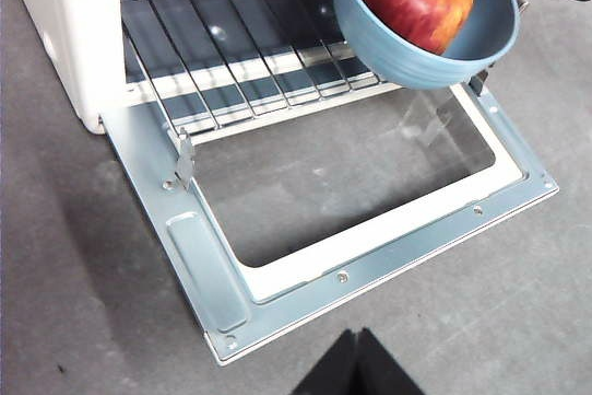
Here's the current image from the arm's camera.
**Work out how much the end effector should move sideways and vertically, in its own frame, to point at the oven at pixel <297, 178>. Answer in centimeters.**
left 4.6 cm, down 2.8 cm

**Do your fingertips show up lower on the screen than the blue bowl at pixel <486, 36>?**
yes

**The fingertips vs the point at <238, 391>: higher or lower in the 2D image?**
higher

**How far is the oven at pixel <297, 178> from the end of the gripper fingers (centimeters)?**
25.9 cm

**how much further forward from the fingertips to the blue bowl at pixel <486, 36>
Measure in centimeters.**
25.5 cm

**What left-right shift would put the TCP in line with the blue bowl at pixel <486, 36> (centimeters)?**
right 8.6 cm

